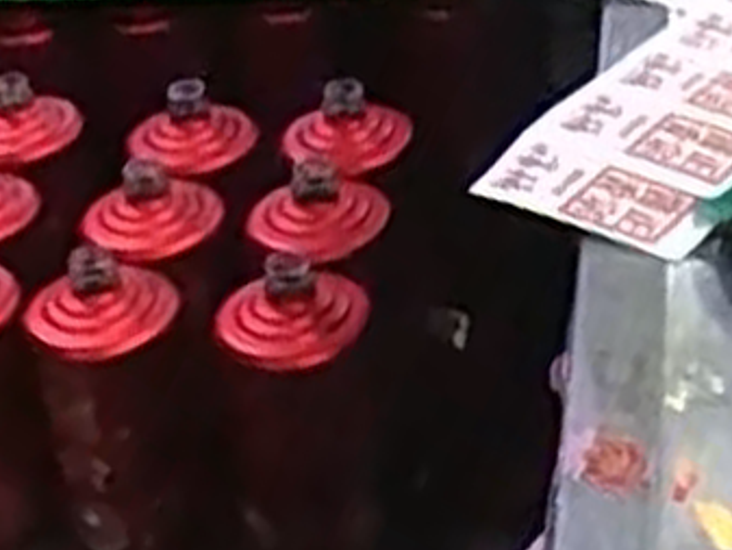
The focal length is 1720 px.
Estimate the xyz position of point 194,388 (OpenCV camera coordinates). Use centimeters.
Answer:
(-9.3, 6.1, 92.3)

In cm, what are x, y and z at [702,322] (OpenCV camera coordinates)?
(9.1, 1.3, 47.5)

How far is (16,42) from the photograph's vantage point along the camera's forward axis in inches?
49.88

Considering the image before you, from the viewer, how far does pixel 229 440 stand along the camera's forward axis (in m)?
0.922

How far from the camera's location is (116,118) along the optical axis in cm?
123.4

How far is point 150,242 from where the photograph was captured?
37.43 inches

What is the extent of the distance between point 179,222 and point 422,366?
0.285 metres

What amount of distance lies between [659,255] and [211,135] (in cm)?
56.6

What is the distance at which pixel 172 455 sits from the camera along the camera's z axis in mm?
900

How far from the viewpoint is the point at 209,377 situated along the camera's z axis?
933 millimetres

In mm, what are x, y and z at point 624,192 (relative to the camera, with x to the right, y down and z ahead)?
(76, -24, 513)

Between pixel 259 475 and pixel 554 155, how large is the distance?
16.90 inches

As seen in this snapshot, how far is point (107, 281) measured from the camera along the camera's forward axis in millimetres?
891

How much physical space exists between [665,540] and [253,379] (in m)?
0.582

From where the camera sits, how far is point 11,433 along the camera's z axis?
3.050ft

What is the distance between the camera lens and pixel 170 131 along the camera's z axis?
1.036 metres
